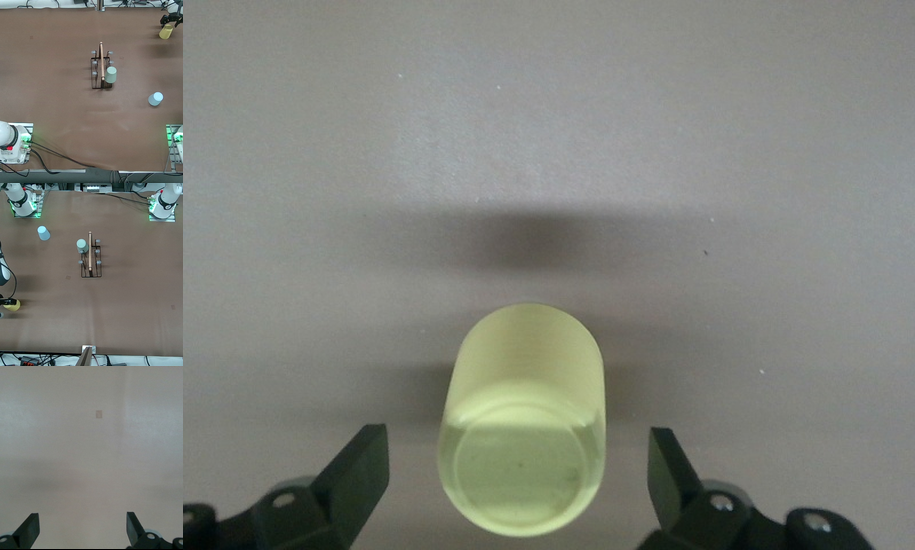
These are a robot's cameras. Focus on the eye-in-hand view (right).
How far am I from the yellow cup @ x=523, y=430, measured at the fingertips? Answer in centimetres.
2.5
